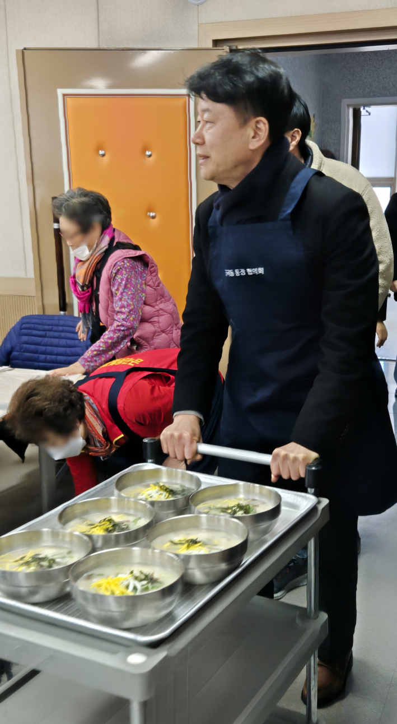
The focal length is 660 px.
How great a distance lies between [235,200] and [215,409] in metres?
1.14

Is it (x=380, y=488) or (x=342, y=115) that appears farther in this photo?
(x=342, y=115)

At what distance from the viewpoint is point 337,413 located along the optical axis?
1.30m

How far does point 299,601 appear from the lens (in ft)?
7.16

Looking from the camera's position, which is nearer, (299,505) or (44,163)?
(299,505)

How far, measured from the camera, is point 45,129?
3.84 m

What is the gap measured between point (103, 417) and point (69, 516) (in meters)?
1.11

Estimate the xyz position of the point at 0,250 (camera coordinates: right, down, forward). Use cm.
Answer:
(-135, -76, 448)

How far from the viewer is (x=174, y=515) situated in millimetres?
1150

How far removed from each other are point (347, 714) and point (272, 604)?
52 centimetres

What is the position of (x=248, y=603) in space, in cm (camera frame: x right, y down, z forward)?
(11, 53, 144)

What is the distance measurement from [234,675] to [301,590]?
3.57 ft

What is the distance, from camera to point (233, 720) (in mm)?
1123

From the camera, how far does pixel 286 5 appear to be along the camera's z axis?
11.6 feet

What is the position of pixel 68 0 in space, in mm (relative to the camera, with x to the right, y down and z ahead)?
(-789, -2181, 3982)

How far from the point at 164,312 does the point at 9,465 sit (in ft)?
4.90

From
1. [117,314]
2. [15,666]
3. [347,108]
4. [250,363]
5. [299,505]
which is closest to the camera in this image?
[299,505]

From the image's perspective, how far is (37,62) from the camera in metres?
3.70

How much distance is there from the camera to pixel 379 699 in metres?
1.74

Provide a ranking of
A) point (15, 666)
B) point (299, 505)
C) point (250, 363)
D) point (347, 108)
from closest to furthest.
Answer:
point (299, 505) < point (250, 363) < point (15, 666) < point (347, 108)

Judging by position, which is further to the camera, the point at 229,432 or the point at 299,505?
the point at 229,432

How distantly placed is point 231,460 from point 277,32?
2835 mm

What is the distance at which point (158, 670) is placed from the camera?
0.77 m
